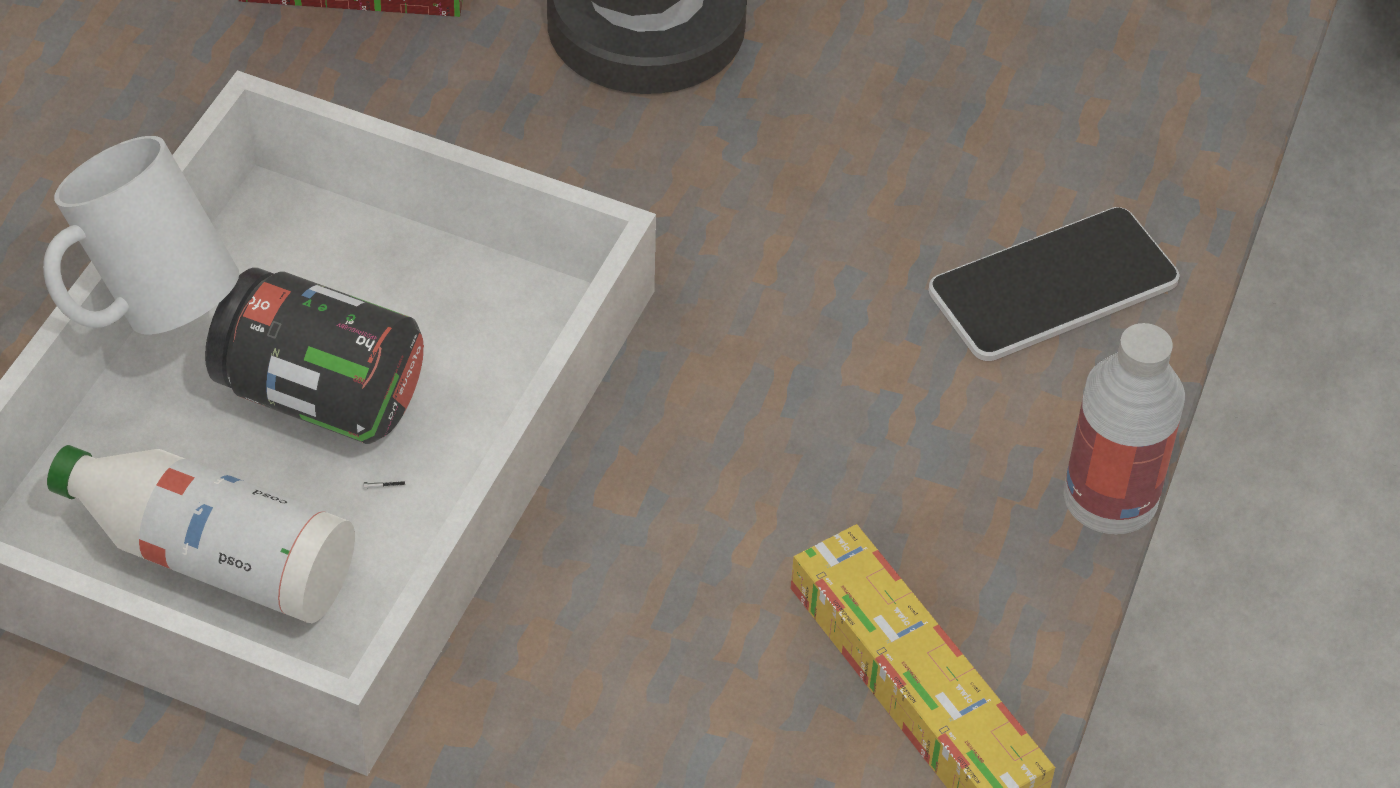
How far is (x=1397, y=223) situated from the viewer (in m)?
2.833

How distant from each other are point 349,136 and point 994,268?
42.8cm

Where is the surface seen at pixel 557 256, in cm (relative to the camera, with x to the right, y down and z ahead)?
(-9.2, -8.9, 185.1)

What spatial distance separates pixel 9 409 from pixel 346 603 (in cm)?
23.1

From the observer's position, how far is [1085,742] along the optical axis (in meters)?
2.448

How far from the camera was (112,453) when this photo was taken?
5.775 feet

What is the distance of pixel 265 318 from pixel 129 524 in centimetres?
15.3

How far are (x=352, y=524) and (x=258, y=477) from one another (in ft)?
0.329

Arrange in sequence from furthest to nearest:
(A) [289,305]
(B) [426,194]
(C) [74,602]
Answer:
(B) [426,194]
(A) [289,305]
(C) [74,602]

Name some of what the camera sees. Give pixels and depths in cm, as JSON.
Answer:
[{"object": "mug", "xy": [140, 240], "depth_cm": 169.4}, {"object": "jar", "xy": [315, 353], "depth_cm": 171.7}]

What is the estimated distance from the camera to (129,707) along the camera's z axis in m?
1.650

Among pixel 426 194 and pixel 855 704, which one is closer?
pixel 855 704

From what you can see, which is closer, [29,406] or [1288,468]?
[29,406]

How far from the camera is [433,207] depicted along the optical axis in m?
1.867

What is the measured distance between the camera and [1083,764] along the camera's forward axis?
2.434 meters

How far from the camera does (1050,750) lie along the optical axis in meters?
1.649

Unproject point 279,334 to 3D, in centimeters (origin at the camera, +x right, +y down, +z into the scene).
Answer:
(-25.4, -3.6, 172.3)

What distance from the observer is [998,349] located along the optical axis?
1824mm
